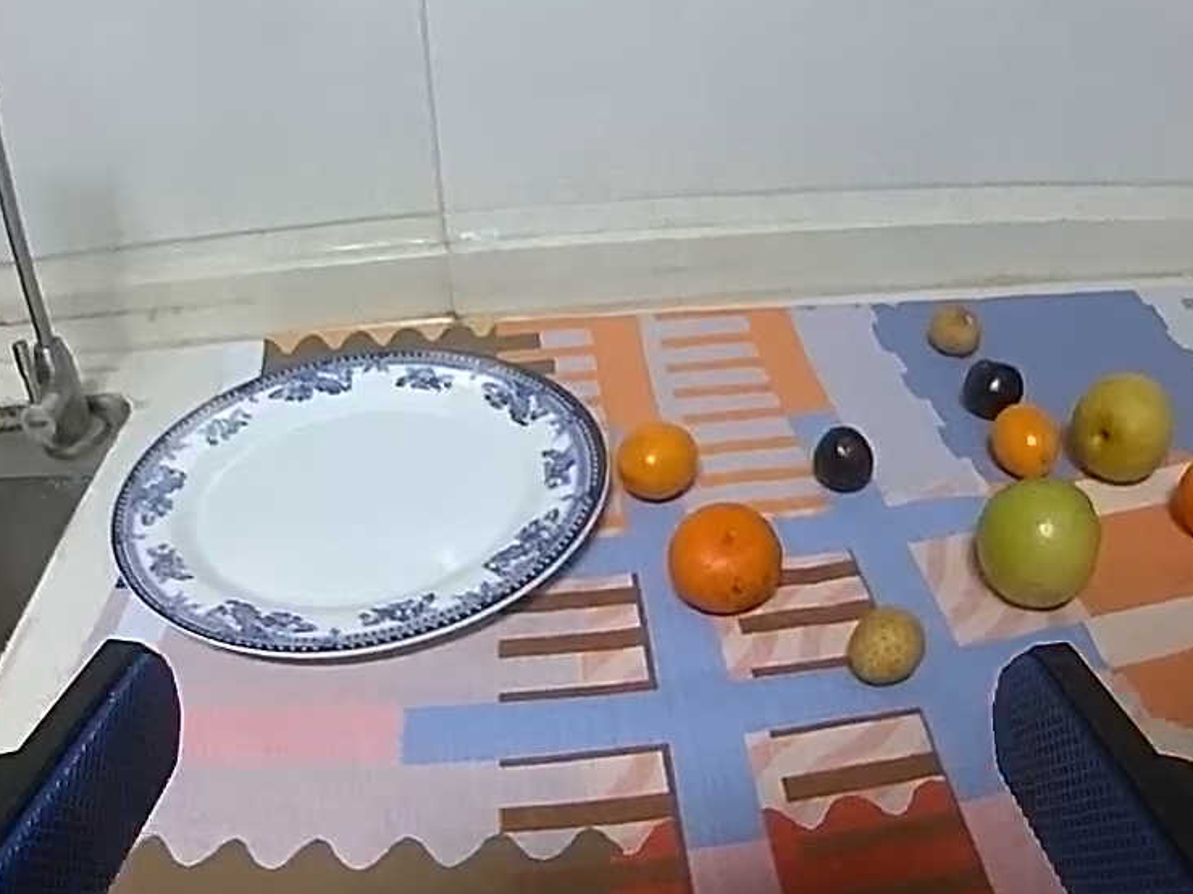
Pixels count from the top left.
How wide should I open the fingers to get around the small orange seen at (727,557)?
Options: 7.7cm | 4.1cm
4.1cm
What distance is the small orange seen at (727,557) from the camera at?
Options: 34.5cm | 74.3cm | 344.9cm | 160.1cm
34.5cm
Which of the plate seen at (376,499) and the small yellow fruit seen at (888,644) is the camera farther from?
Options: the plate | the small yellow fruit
the plate
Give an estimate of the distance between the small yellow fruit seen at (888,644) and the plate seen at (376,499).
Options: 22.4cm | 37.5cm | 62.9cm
22.4cm
